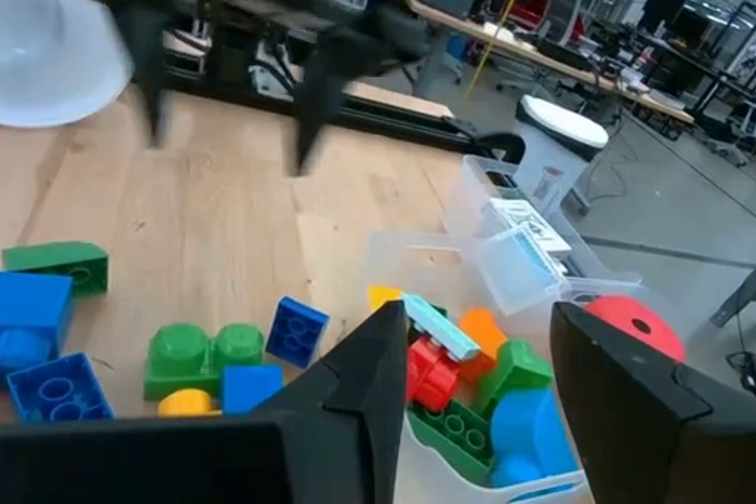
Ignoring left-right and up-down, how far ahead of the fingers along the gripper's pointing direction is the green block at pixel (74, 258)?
About 0.168 m
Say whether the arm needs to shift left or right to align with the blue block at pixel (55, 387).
Left
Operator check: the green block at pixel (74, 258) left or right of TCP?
Left
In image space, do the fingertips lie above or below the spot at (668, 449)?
Above
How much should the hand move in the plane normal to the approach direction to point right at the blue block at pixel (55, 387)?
Left: 0.200 m; down: 0.095 m
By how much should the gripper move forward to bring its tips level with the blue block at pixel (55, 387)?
About 0.096 m
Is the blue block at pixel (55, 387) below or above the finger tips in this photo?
Below
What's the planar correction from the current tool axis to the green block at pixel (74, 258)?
Left: 0.232 m; down: 0.056 m
